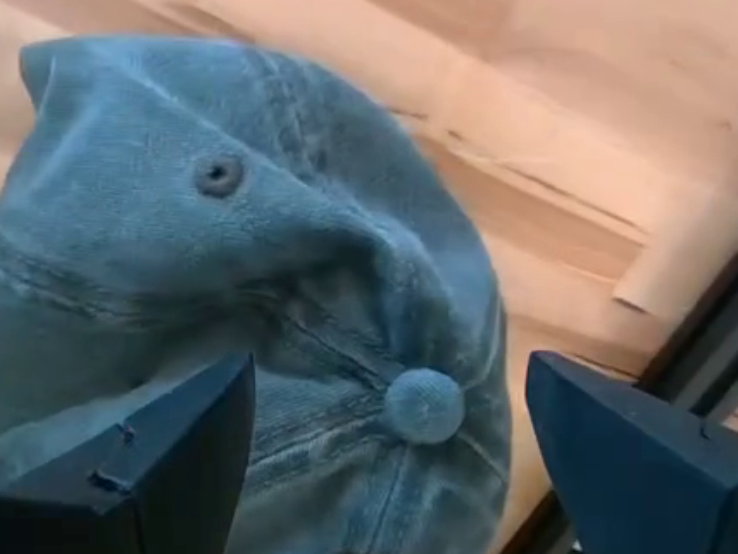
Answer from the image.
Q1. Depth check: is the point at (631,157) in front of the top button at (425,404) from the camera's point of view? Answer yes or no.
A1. No.

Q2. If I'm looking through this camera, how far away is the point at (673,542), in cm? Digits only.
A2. 6.8

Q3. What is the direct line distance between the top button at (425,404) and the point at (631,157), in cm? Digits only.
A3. 10.4

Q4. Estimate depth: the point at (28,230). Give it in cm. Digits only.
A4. 12.3

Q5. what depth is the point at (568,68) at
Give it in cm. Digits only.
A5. 16.6

